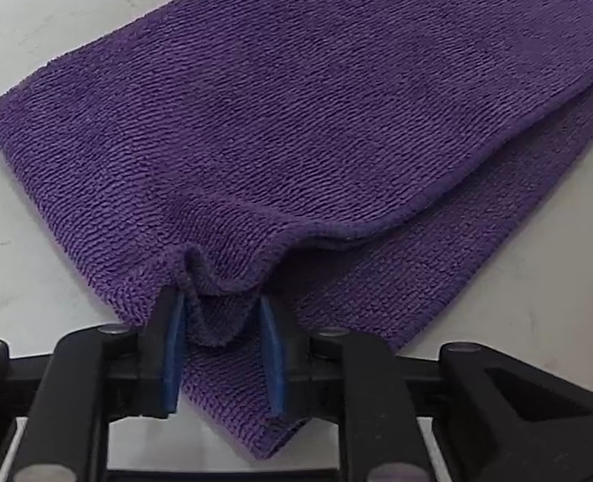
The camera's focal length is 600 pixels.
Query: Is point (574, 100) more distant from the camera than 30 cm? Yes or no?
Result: no
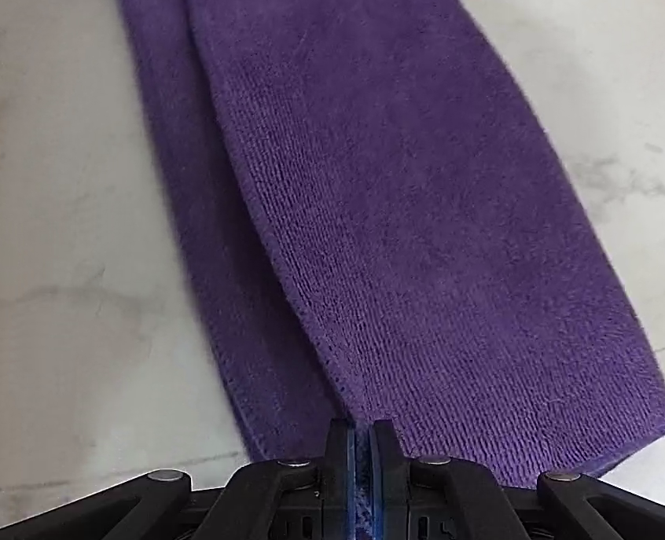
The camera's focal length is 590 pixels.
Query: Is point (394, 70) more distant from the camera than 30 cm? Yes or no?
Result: no
